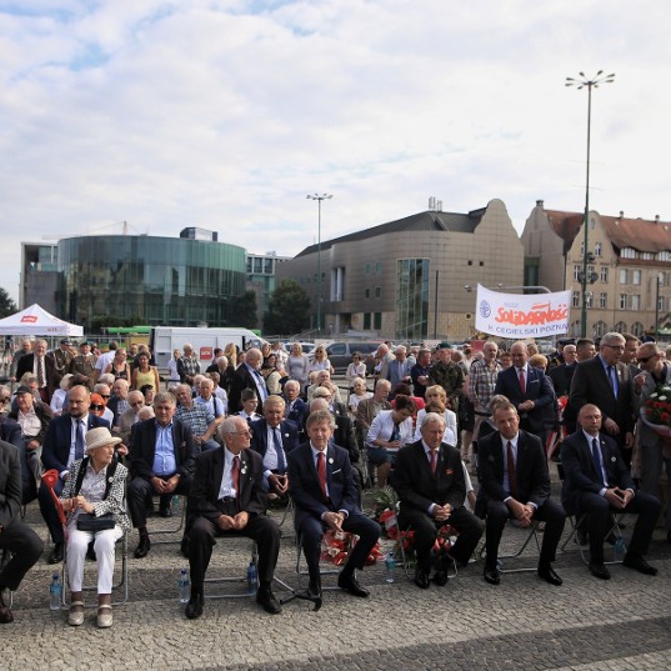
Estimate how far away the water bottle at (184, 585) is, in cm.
553.1
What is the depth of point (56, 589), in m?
5.328
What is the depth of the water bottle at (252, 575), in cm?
586.7
